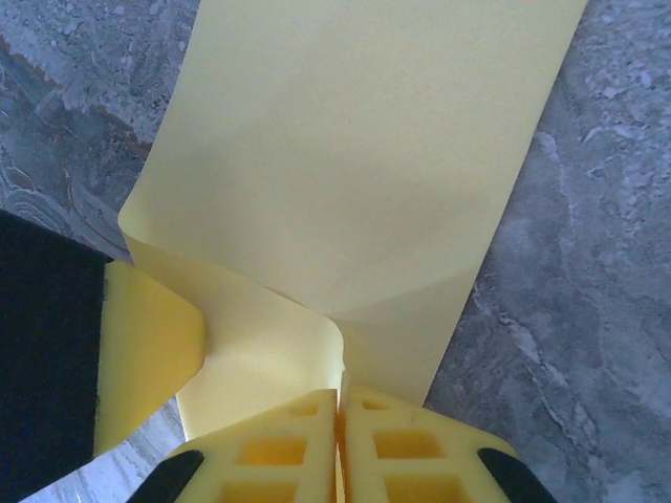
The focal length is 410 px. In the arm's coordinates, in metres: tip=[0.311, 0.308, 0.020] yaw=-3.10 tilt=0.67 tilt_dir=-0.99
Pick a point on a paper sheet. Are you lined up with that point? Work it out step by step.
Paper sheet: pixel (367, 157)
Spot straight below the gripper: (346, 403)
Offset right in the image ~ 0.007 m
Offset up in the image ~ 0.059 m
Image right, in the arm's axes = (cos(yaw), sin(yaw)) = (cos(-3.10), sin(-3.10)) = (-0.999, -0.042)
Image up, in the arm's axes = (-sin(yaw), cos(yaw)) = (0.042, -0.999)
Move = offset right * image right + offset up * image up = 0.007 * (-0.999, -0.042) + 0.059 * (0.042, -0.999) = (-0.005, -0.059) m
New position = tip + move = (0.311, 0.308) + (-0.005, -0.059) = (0.306, 0.249) m
Length of the move = sqrt((-0.005)**2 + (-0.059)**2) = 0.059 m
Lined up (within 0.02 m)? 0.059 >= 0.02, so no
